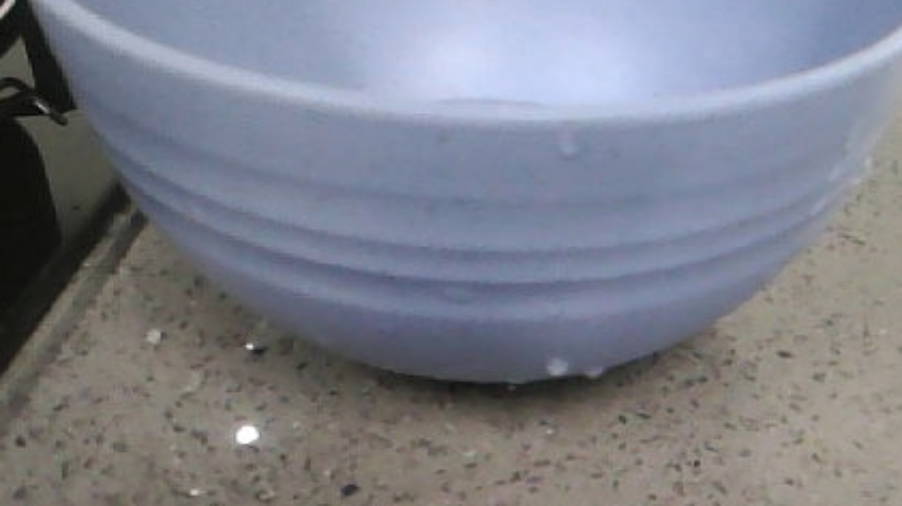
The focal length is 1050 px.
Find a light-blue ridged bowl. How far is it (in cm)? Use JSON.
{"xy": [483, 114], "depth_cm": 11.9}
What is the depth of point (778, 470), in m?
0.185
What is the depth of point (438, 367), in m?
0.166
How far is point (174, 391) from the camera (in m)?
0.189
